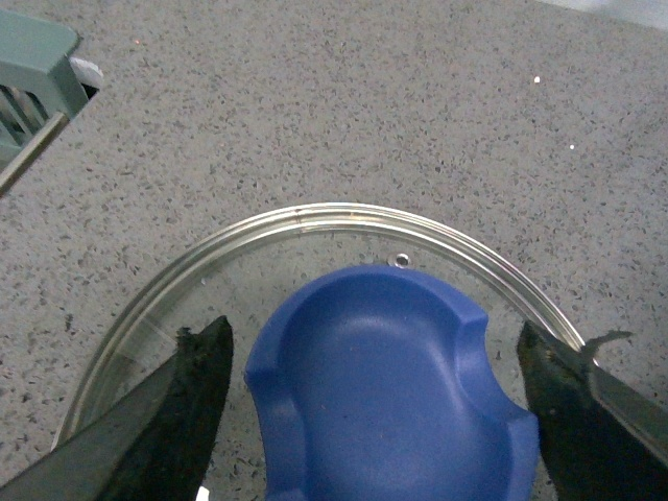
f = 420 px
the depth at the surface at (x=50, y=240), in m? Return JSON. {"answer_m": 0.155}
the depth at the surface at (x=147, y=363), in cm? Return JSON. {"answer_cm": 13.1}
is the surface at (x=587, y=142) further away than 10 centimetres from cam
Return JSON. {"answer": true}
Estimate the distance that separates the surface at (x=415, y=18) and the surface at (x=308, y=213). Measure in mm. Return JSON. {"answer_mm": 181}
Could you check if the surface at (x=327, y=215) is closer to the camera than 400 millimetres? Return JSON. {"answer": true}
